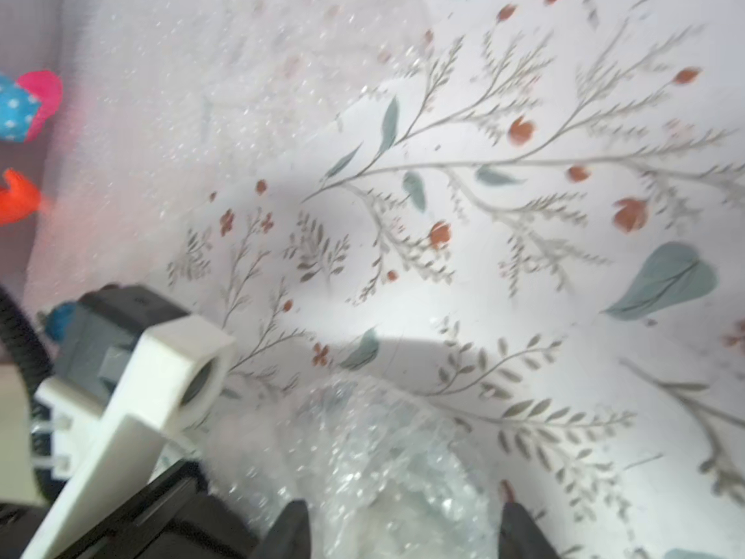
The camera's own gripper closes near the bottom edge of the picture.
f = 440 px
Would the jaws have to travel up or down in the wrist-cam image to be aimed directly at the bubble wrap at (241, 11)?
Up.

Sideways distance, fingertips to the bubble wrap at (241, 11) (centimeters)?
12.6 centimeters left.

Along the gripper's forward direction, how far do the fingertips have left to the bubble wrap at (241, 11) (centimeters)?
31.8 centimeters.

